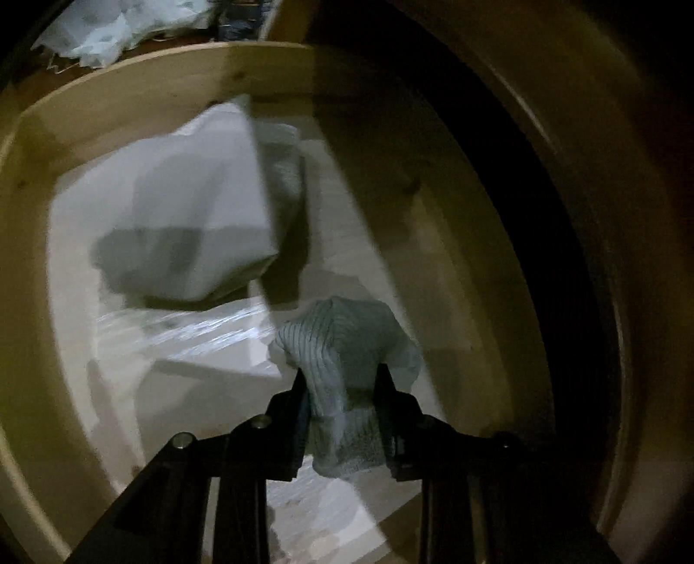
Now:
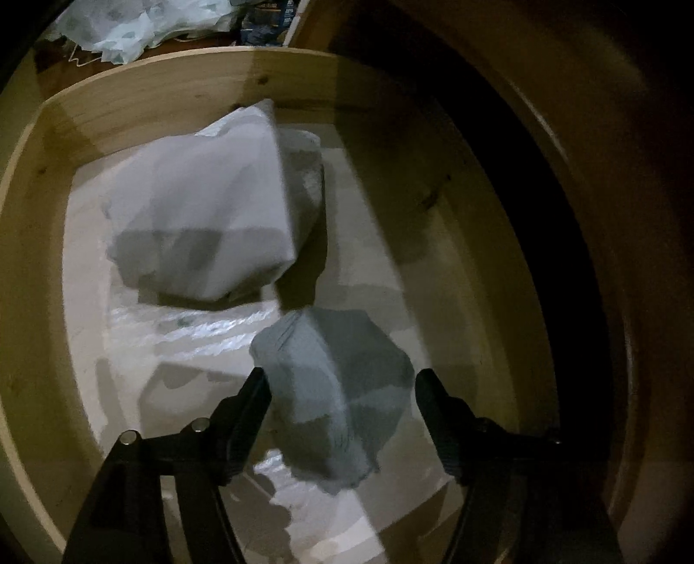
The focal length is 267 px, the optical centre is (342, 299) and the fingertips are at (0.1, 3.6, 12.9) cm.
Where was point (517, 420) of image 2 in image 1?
[511, 409]
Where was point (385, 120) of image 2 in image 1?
[367, 108]
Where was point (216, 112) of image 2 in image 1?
[192, 111]
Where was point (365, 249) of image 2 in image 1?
[348, 239]
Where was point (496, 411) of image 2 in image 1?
[488, 399]
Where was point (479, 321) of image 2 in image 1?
[466, 305]
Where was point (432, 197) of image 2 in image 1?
[414, 184]
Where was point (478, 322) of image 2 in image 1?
[465, 306]
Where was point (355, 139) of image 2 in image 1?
[335, 129]
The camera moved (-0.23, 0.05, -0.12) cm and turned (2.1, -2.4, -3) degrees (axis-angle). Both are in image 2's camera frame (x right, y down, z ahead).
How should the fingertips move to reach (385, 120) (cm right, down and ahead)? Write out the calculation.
Match in image 1: (367, 108)
Lens distortion: too large to triangulate
Depth by eye ≈ 20.8 cm
Right of the camera ≈ 4.1 cm
Down from the camera ≈ -16.8 cm
Offset = (right, down, depth) - fingertips = (4.1, -16.8, 20.8) - (0.1, 3.6, 12.9) = (4.0, -20.4, 7.9) cm
Is that point where the fingertips would close? no
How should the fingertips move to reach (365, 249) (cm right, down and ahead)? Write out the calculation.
Match in image 1: (348, 239)
Lens distortion: small
With the camera's turn undone = (348, 239) rotated by (-2.1, 2.4, 3) degrees = (362, 250)
Shift in x = 362 - 365 = -3 px, too small to triangulate
Depth by eye ≈ 20.9 cm
Right of the camera = (x - centre x) × depth / focal length = (365 - 342) × 20.9 / 267 = 1.8 cm
Down from the camera = (y - centre y) × depth / focal length = (249 - 299) × 20.9 / 267 = -3.9 cm
Offset = (right, down, depth) - fingertips = (1.8, -3.9, 20.9) - (0.1, 3.6, 12.9) = (1.7, -7.5, 8.0) cm
Is that point where the fingertips would close? no
